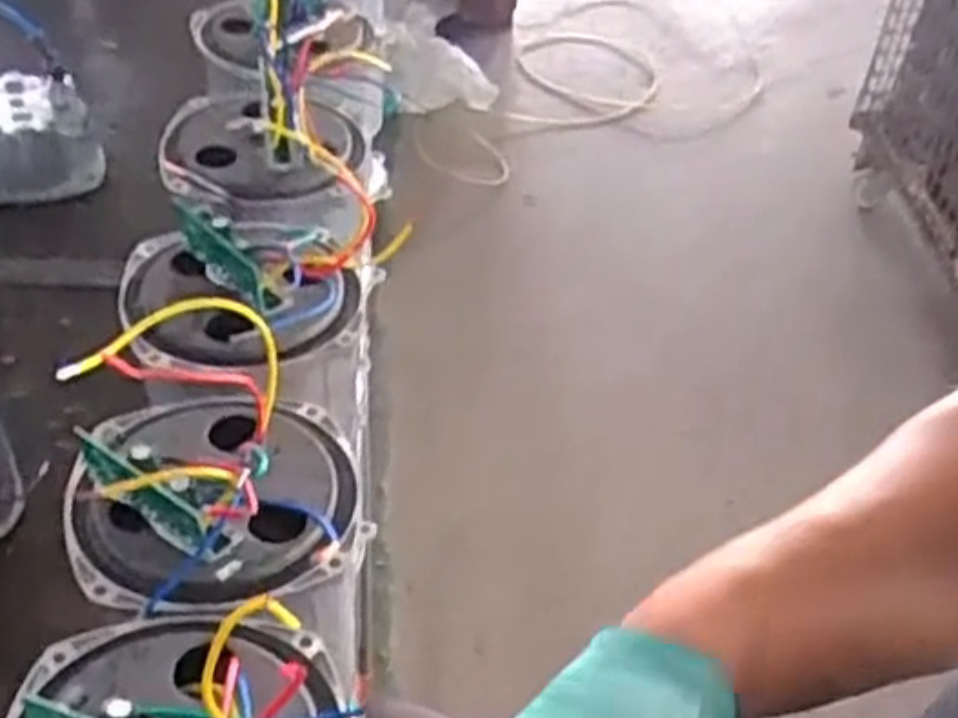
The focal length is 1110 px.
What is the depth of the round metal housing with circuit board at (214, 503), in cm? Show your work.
Endpoints: (63, 510), (363, 510)
Actual span ≈ 13.8 cm
Apparent span = 363 - 63 = 300 px
Distance from the camera = focal length × actual span / apparent span = 1110 × 13.8 / 300 = 51.1 cm
